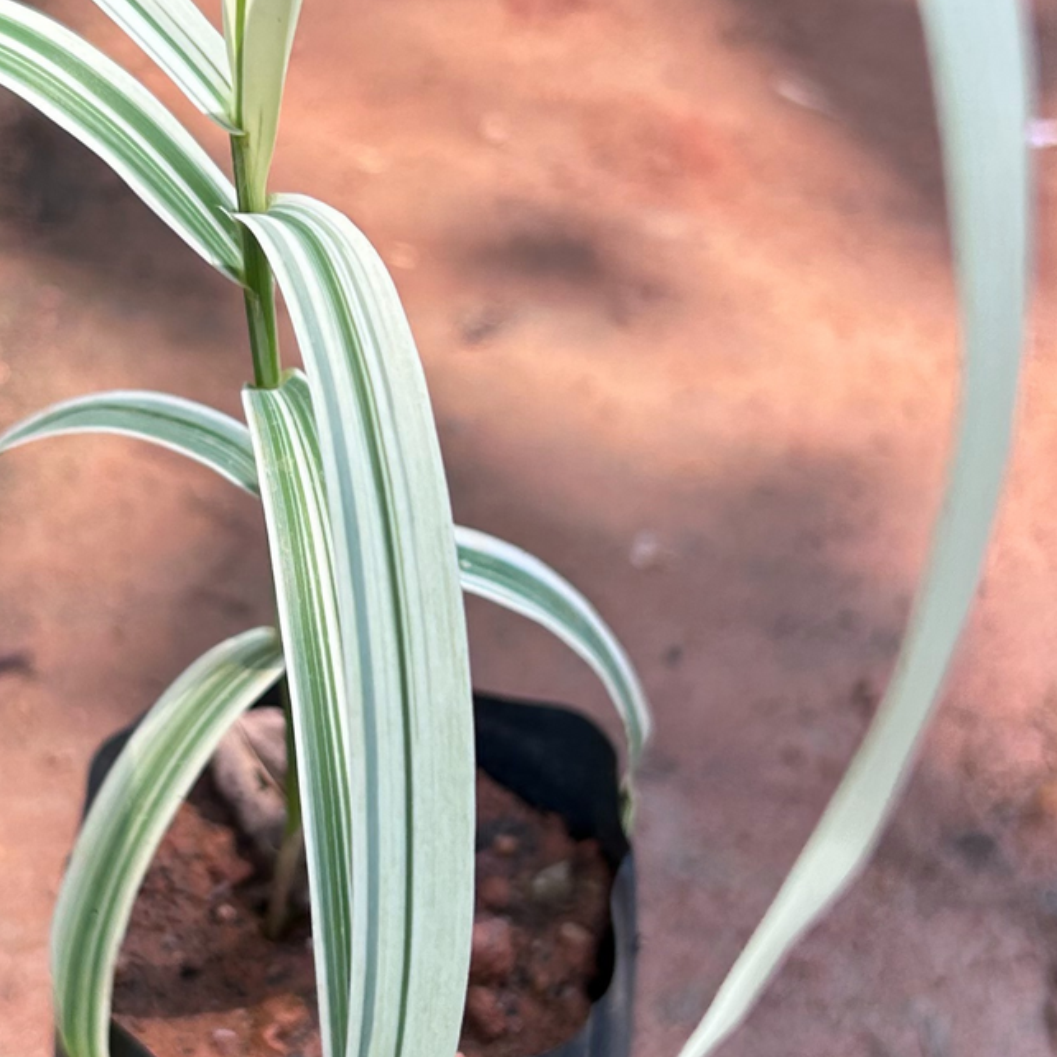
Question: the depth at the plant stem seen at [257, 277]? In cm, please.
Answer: 53.1 centimetres.

